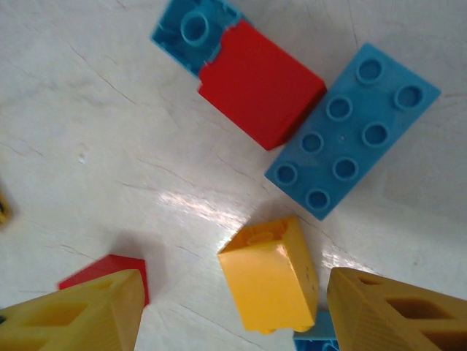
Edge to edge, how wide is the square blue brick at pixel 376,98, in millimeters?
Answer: That'd be about 31 millimeters.
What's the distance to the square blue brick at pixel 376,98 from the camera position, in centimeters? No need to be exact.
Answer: It's 10 centimeters away.
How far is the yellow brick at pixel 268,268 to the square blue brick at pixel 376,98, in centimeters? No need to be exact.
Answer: They're about 8 centimeters apart.
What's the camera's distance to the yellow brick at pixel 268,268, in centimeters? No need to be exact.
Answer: About 12 centimeters.
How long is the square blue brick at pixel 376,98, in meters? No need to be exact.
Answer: Around 0.06 meters, longest side.
